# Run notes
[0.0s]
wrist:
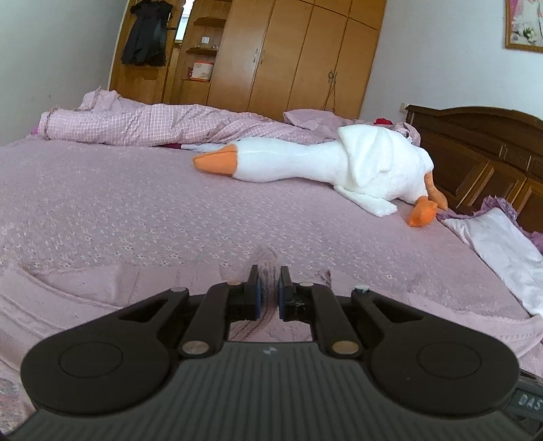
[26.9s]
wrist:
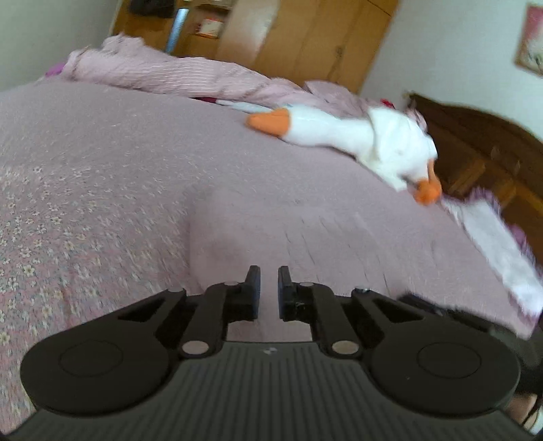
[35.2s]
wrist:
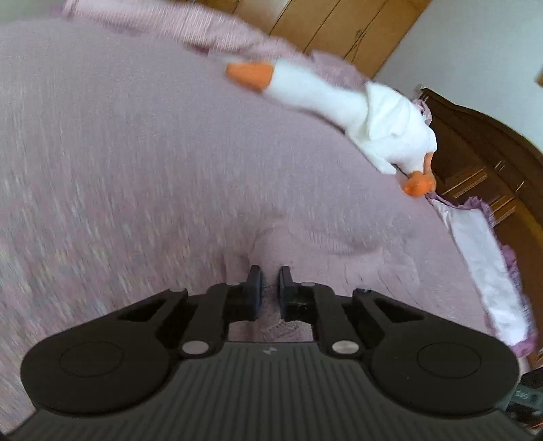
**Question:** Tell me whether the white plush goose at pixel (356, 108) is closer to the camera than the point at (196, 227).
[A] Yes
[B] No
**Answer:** [B] No

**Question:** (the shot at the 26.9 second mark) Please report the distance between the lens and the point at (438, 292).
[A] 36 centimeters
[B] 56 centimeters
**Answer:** [A] 36 centimeters

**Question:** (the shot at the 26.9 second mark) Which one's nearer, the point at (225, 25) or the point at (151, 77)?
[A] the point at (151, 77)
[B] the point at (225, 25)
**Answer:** [A] the point at (151, 77)

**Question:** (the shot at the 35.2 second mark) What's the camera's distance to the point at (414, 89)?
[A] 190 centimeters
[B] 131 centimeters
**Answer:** [A] 190 centimeters

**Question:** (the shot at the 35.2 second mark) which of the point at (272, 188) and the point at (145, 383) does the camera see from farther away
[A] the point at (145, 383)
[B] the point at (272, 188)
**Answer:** [B] the point at (272, 188)

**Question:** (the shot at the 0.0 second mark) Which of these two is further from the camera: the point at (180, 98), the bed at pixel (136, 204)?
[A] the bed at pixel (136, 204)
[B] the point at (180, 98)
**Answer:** [B] the point at (180, 98)

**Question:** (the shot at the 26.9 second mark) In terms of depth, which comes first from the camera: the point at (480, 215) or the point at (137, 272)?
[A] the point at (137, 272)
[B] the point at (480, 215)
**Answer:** [A] the point at (137, 272)

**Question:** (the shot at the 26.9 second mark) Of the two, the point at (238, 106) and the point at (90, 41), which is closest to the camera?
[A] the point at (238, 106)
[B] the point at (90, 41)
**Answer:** [A] the point at (238, 106)

